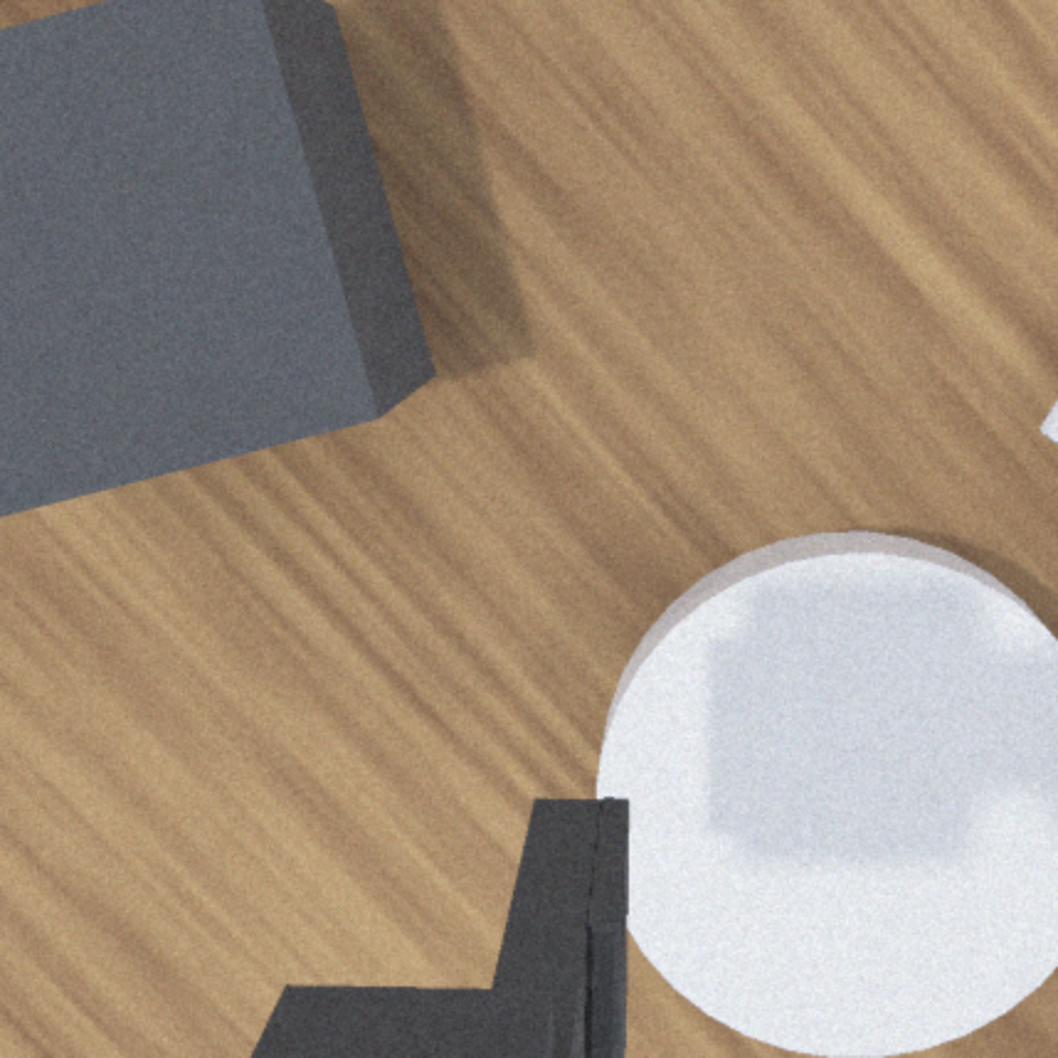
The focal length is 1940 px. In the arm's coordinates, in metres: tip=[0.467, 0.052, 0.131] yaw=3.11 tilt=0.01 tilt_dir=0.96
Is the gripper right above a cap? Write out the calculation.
Cap: pixel (859, 795)
Going straight down, the gripper lands at: (922, 751)
Gap right in the image ≈ -0.007 m
Gap up in the image ≈ -0.005 m
Image right, in the arm's axes = (cos(yaw), sin(yaw)) = (cos(3.11), sin(3.11)) = (-1.000, 0.032)
Image up, in the arm's axes = (-sin(yaw), cos(yaw)) = (-0.032, -1.000)
Move = gap right · image right + gap up · image up = -0.007 · (-1.000, 0.032) + (-0.005) · (-0.032, -1.000) = (0.007, 0.005) m
Goal = tip + move = (0.467, 0.052) + (0.007, 0.005) = (0.474, 0.057) m
Length of the move = √(0.007² + 0.005²) = 0.009 m
Lined up (within 0.02 m)? 0.009 < 0.02, so yes
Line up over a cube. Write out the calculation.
Cube: pixel (122, 240)
Going straight down, the gripper lands at: (922, 751)
Gap right in the image ≈ -0.079 m
Gap up in the image ≈ 0.056 m
Image right, in the arm's axes = (cos(yaw), sin(yaw)) = (cos(3.11), sin(3.11)) = (-1.000, 0.032)
Image up, in the arm's axes = (-sin(yaw), cos(yaw)) = (-0.032, -1.000)
Move = gap right · image right + gap up · image up = -0.079 · (-1.000, 0.032) + 0.056 · (-0.032, -1.000) = (0.077, -0.059) m
Goal = tip + move = (0.467, 0.052) + (0.077, -0.059) = (0.544, -0.007) m
Length of the move = √(0.077² + (-0.059)²) = 0.097 m
Already lined up (within 0.02 m)? 0.097 ≥ 0.02, so no
